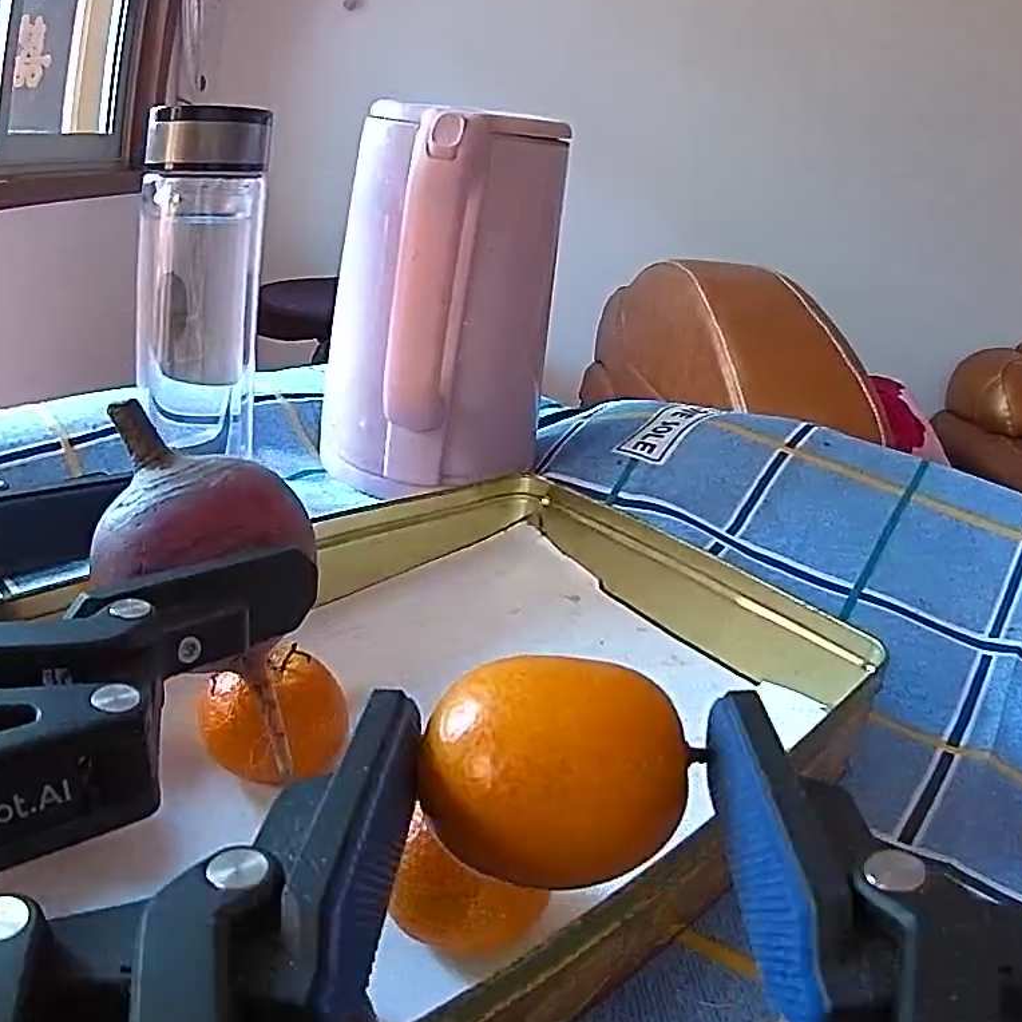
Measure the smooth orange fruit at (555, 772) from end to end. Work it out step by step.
Real size ≈ 3.7 cm
Opposite edges: (422, 756), (686, 789)
Apparent size = √((686 − 422)² + (789 − 756)²) = 266 px
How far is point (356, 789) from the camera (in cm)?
9.2
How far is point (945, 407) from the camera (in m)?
2.599
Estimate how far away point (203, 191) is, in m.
0.347
